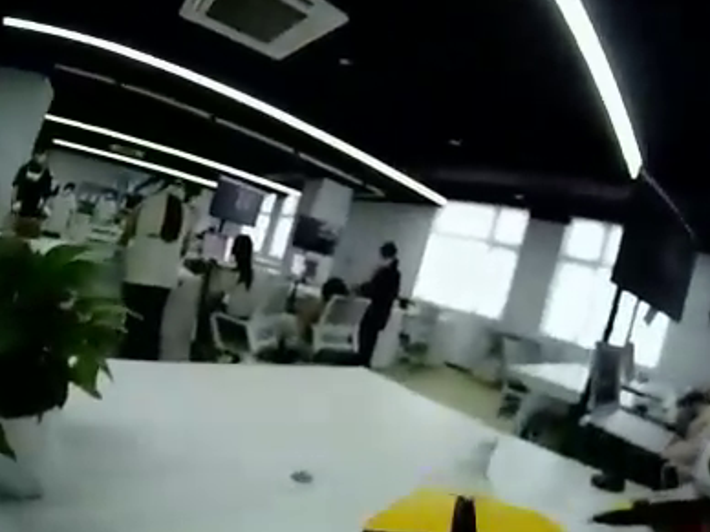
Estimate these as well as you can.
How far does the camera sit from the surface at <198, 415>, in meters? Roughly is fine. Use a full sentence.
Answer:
Along the camera's viewing axis, the surface at <198, 415> is 0.71 m out.
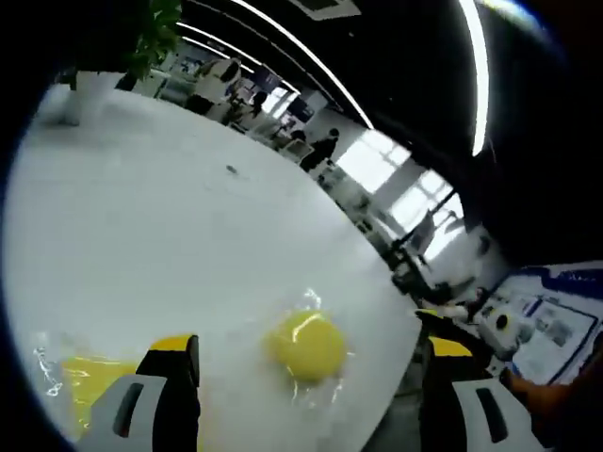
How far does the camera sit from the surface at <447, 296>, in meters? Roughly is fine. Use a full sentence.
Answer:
Along the camera's viewing axis, the surface at <447, 296> is 1.78 m out.
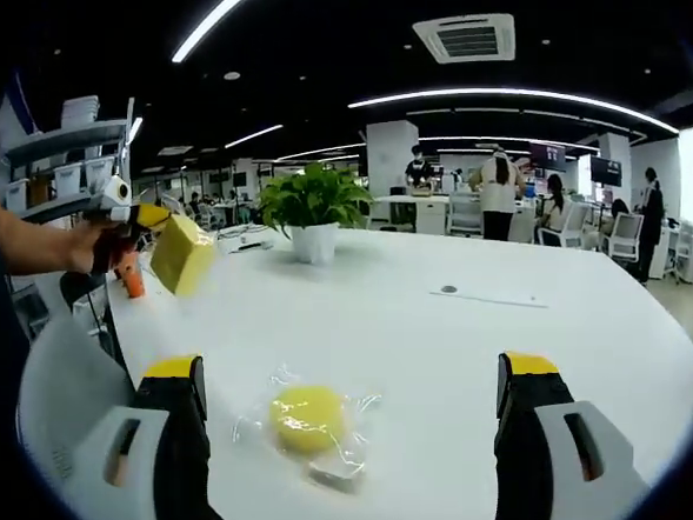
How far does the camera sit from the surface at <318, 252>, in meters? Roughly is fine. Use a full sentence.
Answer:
Along the camera's viewing axis, the surface at <318, 252> is 0.80 m out.
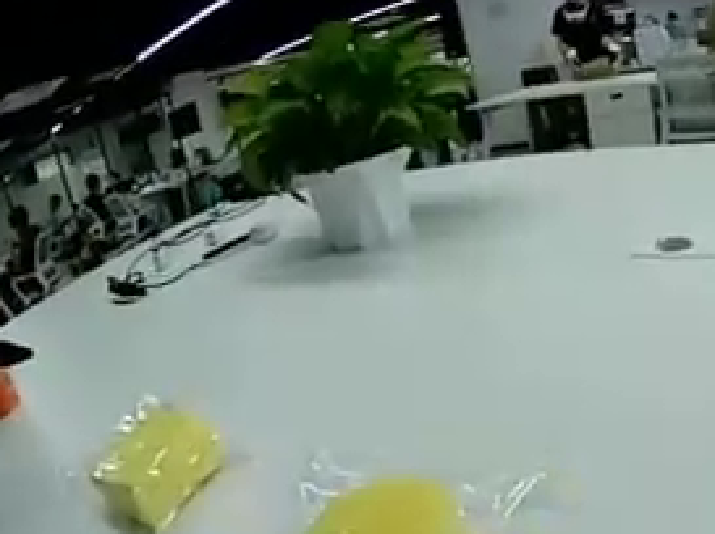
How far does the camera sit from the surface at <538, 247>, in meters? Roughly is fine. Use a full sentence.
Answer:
Along the camera's viewing axis, the surface at <538, 247> is 0.63 m out.
